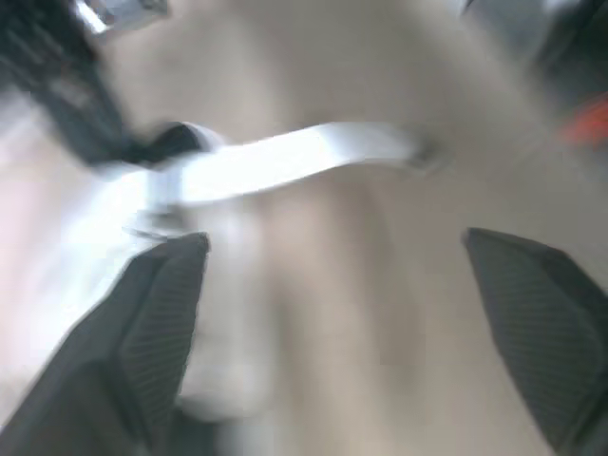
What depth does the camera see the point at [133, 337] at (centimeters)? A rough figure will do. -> ~6 cm
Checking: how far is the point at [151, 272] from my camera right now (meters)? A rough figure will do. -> ~0.07 m
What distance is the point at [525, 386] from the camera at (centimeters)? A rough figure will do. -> ~8 cm
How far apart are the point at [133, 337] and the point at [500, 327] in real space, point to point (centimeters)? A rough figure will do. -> ~8 cm
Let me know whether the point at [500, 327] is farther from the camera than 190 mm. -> No
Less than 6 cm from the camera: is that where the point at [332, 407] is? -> No
